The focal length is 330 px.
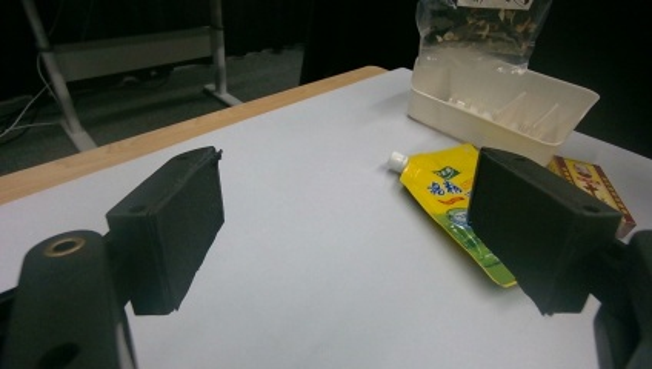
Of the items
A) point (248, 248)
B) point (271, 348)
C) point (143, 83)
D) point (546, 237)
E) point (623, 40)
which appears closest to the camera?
point (546, 237)

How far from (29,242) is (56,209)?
3.9cm

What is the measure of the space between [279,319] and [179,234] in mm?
190

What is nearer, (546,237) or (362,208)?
(546,237)

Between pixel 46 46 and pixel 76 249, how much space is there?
162.9 centimetres

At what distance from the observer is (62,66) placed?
1360mm

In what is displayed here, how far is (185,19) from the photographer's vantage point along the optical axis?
76.37 inches

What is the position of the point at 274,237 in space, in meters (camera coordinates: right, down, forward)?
(-0.047, 0.049, 0.308)

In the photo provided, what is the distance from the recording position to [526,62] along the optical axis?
46.6cm

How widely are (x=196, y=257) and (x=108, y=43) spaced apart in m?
1.771

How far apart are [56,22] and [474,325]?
206.3 cm

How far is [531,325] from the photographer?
0.269m

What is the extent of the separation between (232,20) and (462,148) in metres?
2.285

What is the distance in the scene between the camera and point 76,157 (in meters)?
0.394

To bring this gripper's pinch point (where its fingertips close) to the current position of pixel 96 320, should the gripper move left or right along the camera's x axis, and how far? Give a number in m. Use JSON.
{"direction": "left", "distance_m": 0.039}

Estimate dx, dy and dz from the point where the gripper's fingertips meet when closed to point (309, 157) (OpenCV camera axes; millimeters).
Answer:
(-25, -30, 312)

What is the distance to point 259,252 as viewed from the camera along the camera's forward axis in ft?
0.955

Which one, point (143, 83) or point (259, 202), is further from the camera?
point (143, 83)

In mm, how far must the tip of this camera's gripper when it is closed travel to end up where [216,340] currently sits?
182

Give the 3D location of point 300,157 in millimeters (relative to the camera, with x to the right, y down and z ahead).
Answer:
(-32, -34, 417)

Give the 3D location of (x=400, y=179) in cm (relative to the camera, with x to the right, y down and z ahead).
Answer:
(8.5, -0.7, 38.1)

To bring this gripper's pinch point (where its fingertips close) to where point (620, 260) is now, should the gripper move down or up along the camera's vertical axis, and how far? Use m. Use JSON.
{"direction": "down", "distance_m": 0.020}

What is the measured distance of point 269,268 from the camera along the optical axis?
28.0 cm

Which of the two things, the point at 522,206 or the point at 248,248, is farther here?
the point at 248,248

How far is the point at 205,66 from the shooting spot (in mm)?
2325

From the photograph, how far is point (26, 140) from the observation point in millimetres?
1467

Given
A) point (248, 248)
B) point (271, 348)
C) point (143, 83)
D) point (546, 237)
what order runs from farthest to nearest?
point (143, 83)
point (248, 248)
point (271, 348)
point (546, 237)
